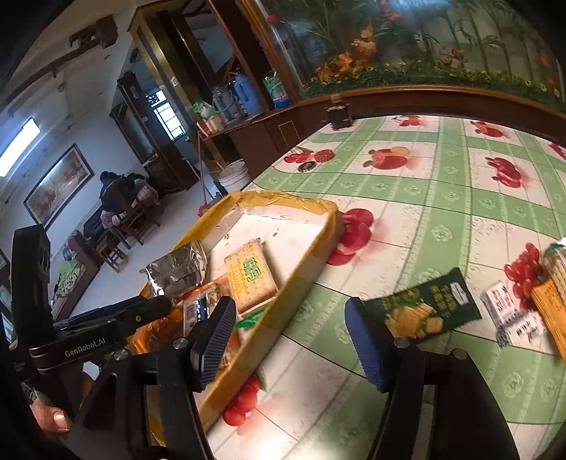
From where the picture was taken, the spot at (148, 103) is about 97.9 in away.
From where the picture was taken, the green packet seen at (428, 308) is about 5.3 in away.
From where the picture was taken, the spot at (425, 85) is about 27.7 in away.
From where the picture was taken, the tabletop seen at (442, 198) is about 8.3 in away.
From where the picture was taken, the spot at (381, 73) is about 32.5 in away.
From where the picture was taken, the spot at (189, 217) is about 98.1 in away.
